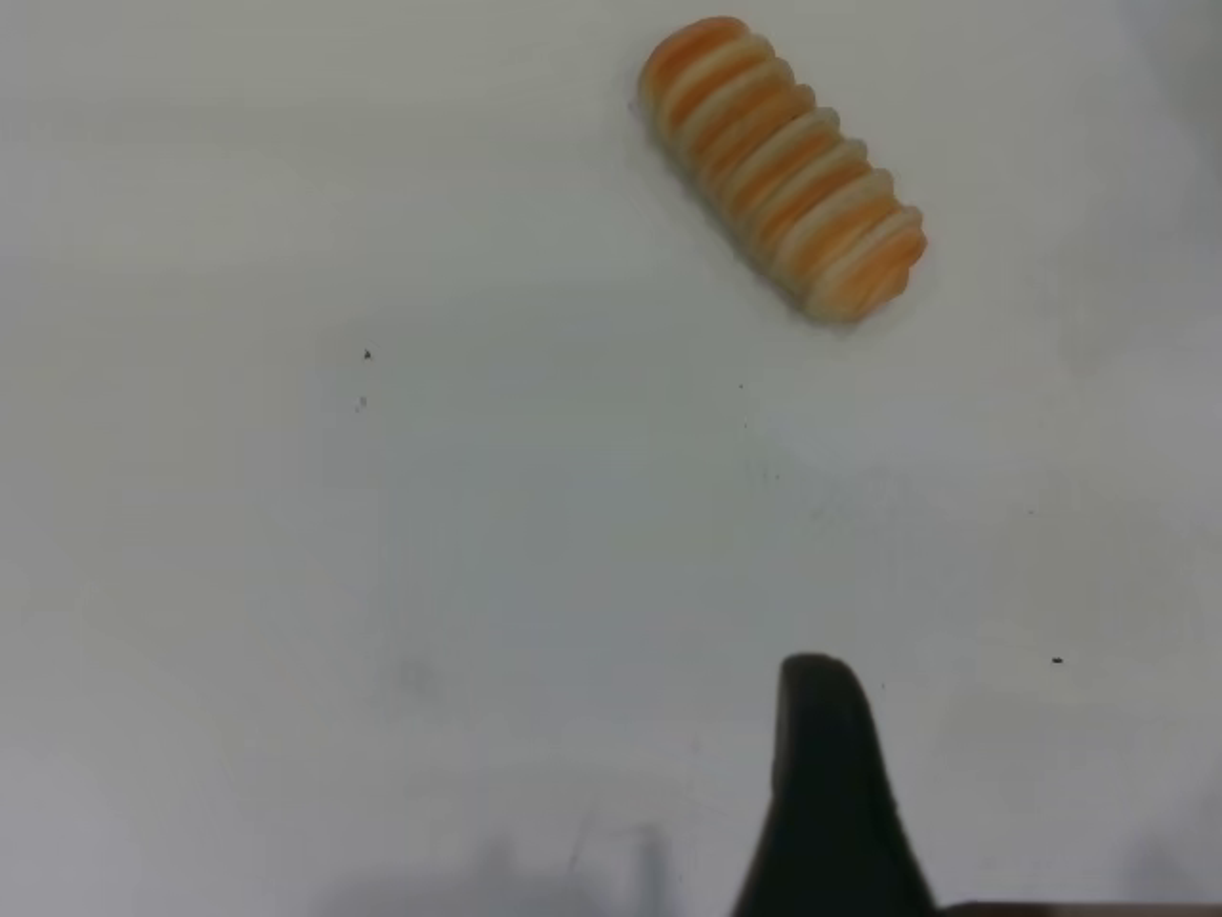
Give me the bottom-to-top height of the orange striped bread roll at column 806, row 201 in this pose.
roughly 39 millimetres

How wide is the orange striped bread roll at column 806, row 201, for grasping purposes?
roughly 60 millimetres

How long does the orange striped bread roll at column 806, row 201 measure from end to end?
roughly 145 millimetres

